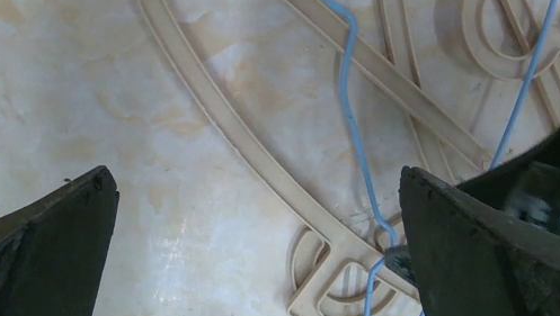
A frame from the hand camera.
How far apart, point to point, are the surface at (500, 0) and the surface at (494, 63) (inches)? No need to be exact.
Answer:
Approx. 2 inches
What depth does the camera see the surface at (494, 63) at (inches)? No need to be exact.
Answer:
Approx. 13 inches
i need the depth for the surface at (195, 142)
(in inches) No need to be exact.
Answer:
Approx. 12 inches
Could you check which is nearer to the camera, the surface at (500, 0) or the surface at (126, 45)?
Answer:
The surface at (126, 45)
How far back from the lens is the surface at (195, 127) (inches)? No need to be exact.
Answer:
Approx. 12 inches
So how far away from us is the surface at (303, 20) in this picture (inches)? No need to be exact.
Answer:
Approx. 12 inches
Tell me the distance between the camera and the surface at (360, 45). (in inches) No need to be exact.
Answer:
Approx. 12 inches
